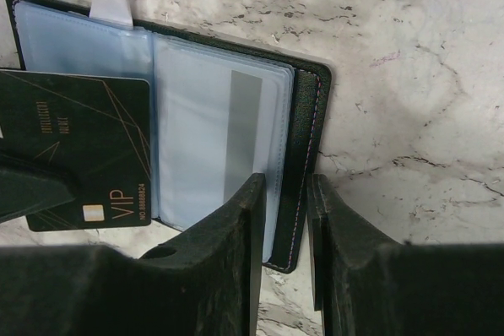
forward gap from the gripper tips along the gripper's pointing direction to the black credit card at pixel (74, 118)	2.0 centimetres
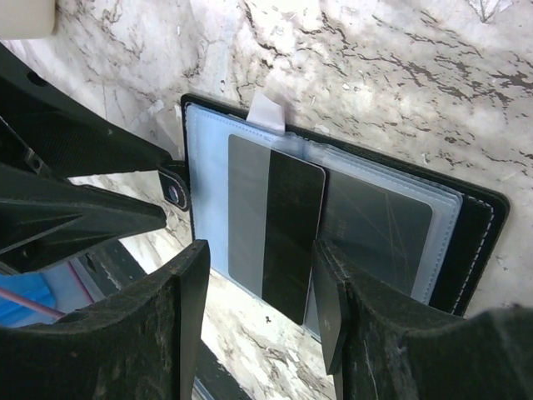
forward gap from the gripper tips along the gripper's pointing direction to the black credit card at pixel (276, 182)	2.9 centimetres
